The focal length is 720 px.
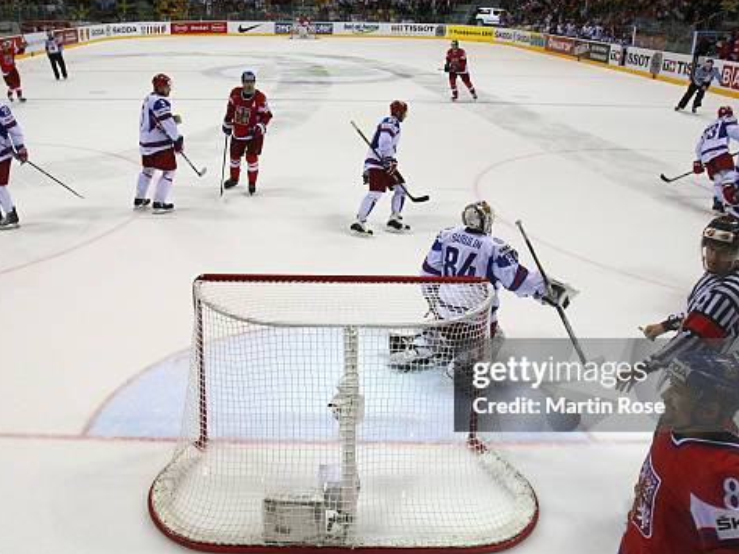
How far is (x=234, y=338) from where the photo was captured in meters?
4.03

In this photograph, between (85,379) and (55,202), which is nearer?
(85,379)

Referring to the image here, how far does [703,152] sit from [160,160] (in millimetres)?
5996

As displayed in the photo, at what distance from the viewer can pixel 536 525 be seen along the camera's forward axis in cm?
333

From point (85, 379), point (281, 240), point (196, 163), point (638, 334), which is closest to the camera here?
point (85, 379)

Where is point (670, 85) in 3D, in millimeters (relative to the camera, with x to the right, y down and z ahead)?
(8426, -5361, 20141)

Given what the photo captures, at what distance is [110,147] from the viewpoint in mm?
11264

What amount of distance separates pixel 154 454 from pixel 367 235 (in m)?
4.06

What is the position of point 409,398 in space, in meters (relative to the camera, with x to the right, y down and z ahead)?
(0.24, 0.72, 4.23)

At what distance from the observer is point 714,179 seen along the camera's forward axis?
318 inches

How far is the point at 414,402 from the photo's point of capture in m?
4.18

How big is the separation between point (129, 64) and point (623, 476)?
21627 mm

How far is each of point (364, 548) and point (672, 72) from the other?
20661mm

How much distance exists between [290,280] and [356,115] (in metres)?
11.6

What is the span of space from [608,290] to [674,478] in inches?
175

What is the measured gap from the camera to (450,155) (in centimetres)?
1117

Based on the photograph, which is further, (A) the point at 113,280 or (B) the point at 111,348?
(A) the point at 113,280

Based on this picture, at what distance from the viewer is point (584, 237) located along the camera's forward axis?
7.58 metres

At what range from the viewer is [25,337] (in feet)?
16.8

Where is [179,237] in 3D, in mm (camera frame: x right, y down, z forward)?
(-1936, -406, 7301)

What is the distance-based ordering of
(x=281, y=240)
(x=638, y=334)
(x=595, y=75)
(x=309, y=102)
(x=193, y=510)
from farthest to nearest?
(x=595, y=75) > (x=309, y=102) > (x=281, y=240) > (x=638, y=334) > (x=193, y=510)

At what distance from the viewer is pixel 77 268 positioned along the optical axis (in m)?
6.41

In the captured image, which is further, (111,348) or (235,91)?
(235,91)
